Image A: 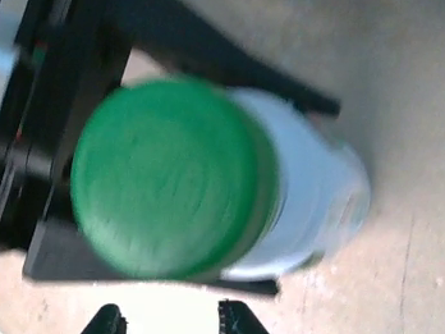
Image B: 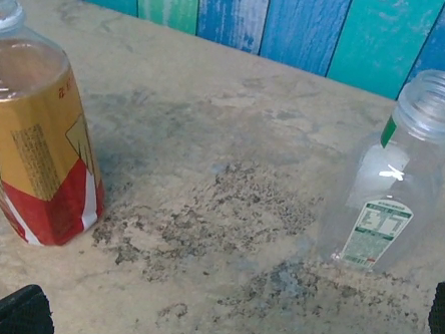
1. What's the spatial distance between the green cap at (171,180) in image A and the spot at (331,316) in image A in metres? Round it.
0.22 m
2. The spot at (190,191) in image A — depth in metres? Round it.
0.09 m
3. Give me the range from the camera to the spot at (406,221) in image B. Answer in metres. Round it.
0.25 m
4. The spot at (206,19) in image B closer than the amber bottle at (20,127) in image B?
no
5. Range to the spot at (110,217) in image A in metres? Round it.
0.09 m
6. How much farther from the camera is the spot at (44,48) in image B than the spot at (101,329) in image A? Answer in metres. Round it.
0.14 m
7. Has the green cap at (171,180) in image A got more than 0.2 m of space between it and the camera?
no
